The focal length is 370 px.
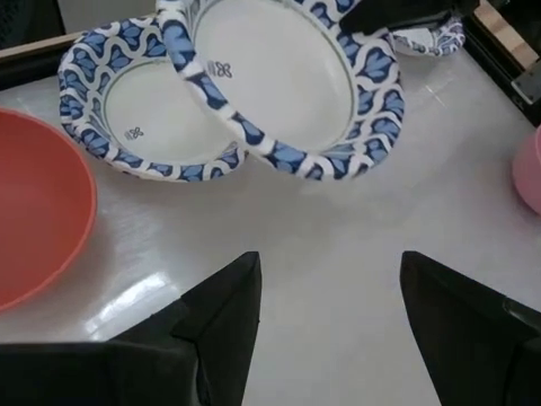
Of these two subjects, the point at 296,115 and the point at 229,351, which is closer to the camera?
the point at 229,351

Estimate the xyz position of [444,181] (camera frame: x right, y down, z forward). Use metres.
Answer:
(0.236, -0.030, 0.476)

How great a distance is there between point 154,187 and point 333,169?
20.7cm

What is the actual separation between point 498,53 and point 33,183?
2.436 feet

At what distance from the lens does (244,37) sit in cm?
24.3

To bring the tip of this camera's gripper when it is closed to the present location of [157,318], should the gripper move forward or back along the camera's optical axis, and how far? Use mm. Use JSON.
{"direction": "back", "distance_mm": 40}

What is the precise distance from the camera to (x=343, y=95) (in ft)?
0.909

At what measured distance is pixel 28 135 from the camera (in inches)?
11.41

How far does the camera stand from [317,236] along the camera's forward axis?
1.260 ft

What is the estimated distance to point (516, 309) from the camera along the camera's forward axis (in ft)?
0.215

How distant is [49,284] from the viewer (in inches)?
9.34

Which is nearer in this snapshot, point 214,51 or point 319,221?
point 214,51

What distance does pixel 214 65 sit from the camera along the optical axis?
0.728ft

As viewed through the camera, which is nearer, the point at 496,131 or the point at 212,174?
the point at 212,174

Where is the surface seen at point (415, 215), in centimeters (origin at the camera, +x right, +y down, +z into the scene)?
(17.8, 1.6, 43.5)

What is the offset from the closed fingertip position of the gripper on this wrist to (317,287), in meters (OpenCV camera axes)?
(0.029, 0.063, 0.251)

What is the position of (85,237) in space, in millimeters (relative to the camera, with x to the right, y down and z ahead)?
(-126, 24, 257)

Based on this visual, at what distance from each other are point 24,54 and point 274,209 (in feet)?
0.932

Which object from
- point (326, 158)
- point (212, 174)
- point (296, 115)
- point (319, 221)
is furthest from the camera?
point (319, 221)

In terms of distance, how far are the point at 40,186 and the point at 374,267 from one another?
32.2 centimetres

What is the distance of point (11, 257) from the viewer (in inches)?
11.41

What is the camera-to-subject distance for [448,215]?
451mm

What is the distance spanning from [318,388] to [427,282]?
275mm

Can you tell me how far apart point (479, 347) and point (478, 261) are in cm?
43.1

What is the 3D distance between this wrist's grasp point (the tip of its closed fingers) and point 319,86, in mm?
196

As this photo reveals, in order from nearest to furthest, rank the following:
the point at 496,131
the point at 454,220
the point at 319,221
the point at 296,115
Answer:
the point at 296,115, the point at 319,221, the point at 454,220, the point at 496,131

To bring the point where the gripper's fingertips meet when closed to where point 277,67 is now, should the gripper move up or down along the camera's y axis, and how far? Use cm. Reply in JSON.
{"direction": "up", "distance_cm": 11.5}
